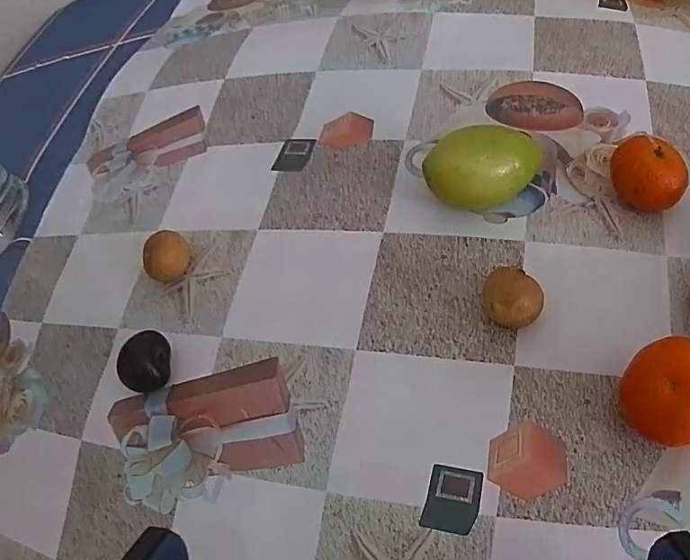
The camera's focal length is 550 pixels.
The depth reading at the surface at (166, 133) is 352 millimetres.
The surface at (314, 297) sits 253 millimetres from the camera.
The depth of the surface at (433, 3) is 354 millimetres.
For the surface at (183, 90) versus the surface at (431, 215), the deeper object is the surface at (183, 90).
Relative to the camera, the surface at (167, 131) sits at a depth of 353 millimetres.
